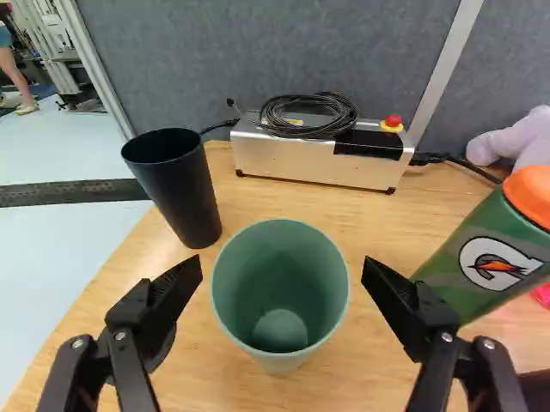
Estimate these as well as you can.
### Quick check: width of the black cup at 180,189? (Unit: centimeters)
Probably around 8 cm.

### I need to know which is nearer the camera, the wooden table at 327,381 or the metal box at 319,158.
Pretty sure it's the wooden table.

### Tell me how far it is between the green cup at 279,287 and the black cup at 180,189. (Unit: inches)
The distance is about 6 in.

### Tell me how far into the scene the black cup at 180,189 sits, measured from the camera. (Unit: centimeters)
I'd estimate 24 cm.

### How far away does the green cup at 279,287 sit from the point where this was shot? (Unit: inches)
It's 9 in away.

